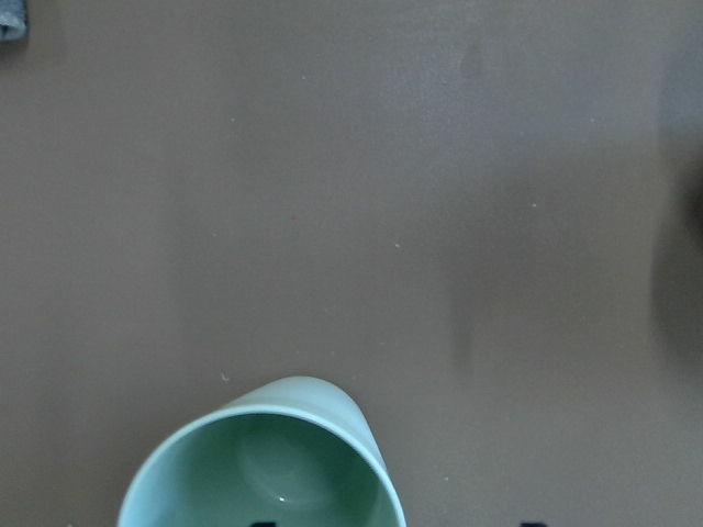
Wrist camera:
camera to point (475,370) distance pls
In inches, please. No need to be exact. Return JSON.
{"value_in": 8}

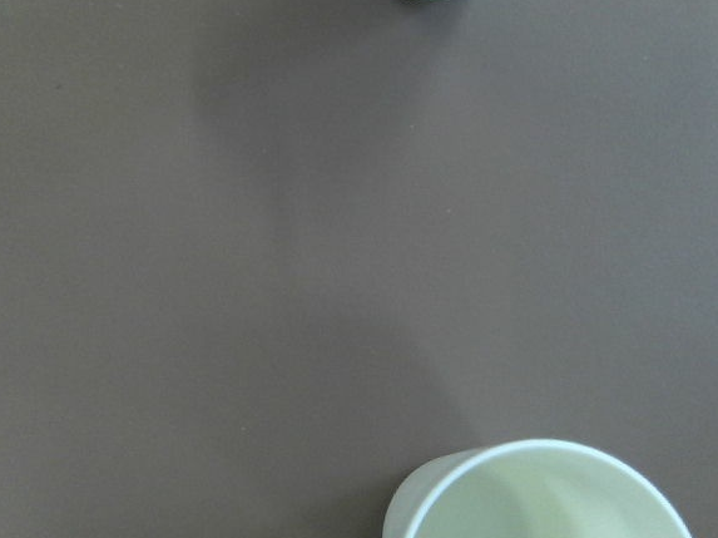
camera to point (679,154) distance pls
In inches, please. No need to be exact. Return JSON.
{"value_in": 9}

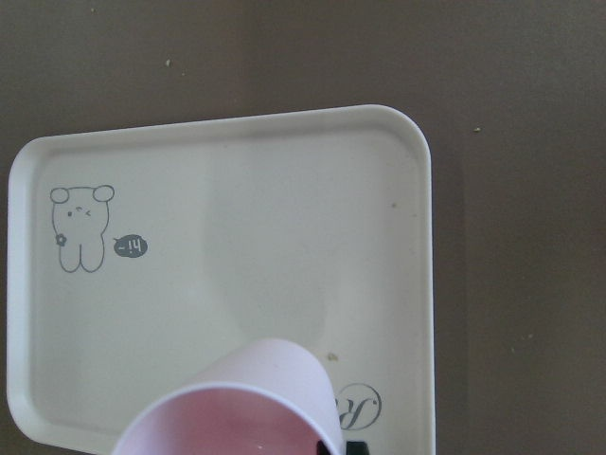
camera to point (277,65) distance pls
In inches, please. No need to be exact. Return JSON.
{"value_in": 11}

